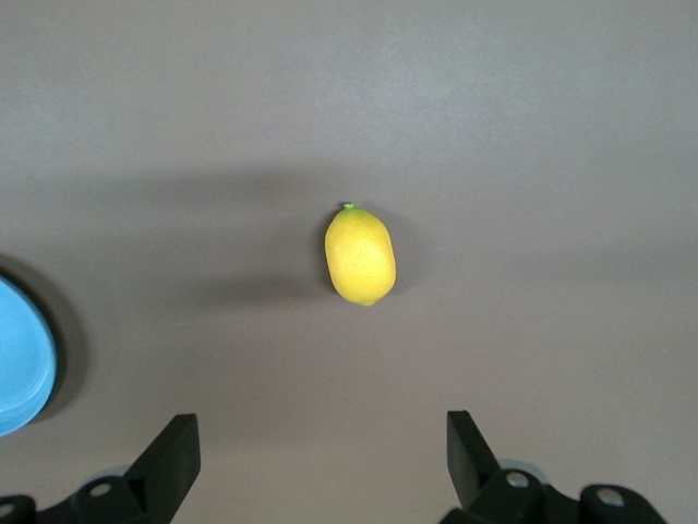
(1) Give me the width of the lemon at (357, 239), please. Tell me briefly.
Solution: Around 5.7 centimeters across.
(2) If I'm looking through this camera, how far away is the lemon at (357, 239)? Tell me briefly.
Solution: It's 35.4 centimeters away.
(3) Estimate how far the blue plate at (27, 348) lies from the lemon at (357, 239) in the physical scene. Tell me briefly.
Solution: Straight line: 35.4 centimeters.
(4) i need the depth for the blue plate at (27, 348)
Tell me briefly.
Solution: I'd say 42.2 centimeters.
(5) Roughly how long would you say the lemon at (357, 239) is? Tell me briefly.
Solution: Around 9.3 centimeters long.
